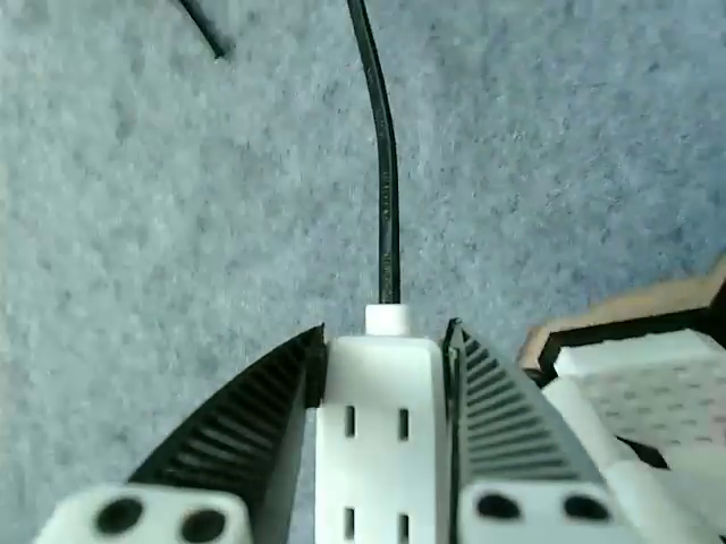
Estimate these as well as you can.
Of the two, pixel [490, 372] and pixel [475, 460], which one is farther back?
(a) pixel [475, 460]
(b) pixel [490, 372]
b

